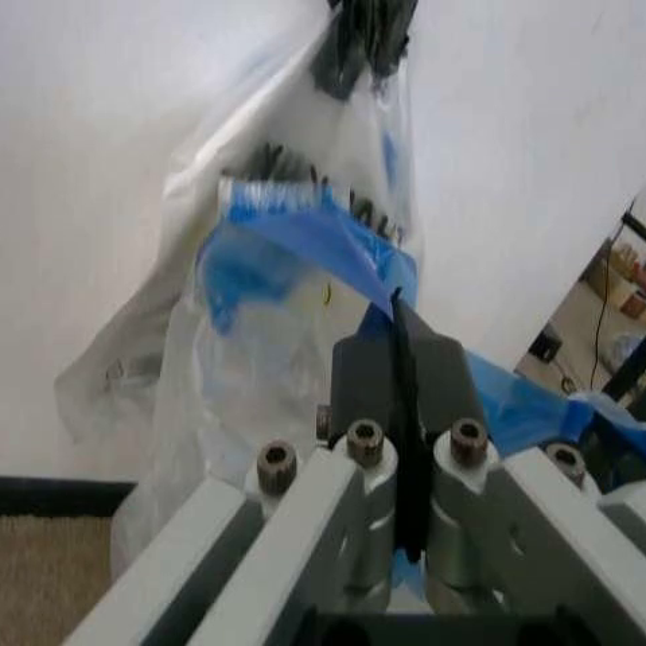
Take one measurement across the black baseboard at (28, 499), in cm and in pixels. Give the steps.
True size ≈ 4.2 cm
Edges: (28, 478), (28, 514)
Apparent size = 514 - 478 = 36 px
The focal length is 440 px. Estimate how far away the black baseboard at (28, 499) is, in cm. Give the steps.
Depth = focal length * true size / apparent size = 440 * 4.2 / 36 = 51.3 cm
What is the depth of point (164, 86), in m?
0.36
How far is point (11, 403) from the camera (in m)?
0.46
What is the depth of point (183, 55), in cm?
35.7
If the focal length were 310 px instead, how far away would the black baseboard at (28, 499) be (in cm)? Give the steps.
Depth = focal length * true size / apparent size = 310 * 4.2 / 36 = 36.2 cm
